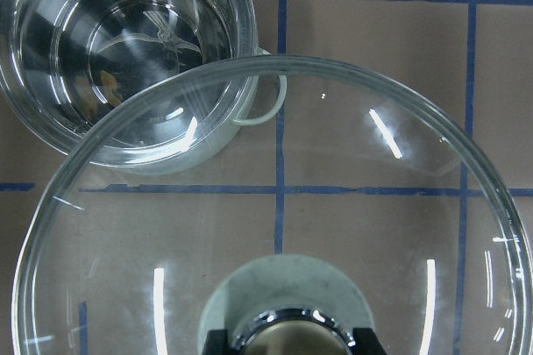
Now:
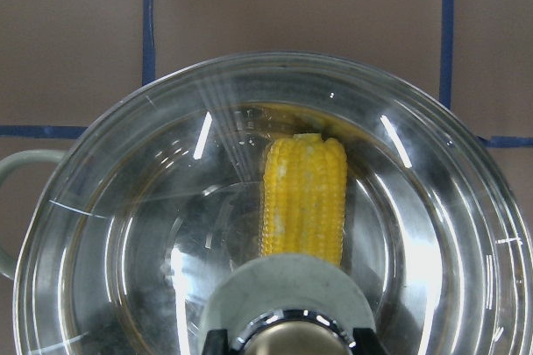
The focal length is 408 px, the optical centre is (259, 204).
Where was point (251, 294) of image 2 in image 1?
moved
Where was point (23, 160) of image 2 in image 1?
out of view
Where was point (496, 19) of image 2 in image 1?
out of view
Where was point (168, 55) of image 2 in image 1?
out of view
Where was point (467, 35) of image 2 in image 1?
out of view
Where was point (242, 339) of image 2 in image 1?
moved
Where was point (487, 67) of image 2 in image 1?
out of view
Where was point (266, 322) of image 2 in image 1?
moved
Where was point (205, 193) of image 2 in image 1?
[112, 12]
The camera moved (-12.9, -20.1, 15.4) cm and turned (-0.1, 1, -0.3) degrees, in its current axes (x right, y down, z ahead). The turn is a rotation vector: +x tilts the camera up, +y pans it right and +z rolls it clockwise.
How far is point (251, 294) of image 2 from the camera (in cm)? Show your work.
Match in image 1: it moved, so can't triangulate
Depth by eye ~ 15.8 cm
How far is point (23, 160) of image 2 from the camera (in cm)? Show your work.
Match in image 1: out of view, so can't triangulate
Depth by eye ~ 20.2 cm
